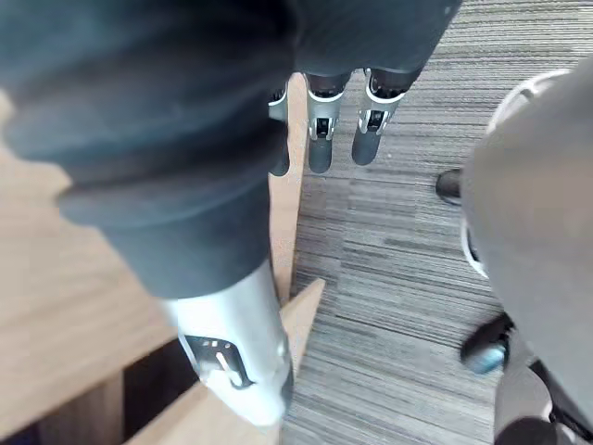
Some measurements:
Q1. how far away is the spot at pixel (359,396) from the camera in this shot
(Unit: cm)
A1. 67.4

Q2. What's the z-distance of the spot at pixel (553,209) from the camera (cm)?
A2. 8.7

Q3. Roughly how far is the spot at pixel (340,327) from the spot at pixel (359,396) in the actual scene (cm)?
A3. 17.0

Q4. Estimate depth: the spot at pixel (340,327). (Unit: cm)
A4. 67.6

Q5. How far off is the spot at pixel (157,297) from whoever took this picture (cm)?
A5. 6.3

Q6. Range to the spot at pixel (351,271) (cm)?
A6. 65.2

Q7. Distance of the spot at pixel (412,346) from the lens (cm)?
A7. 61.4

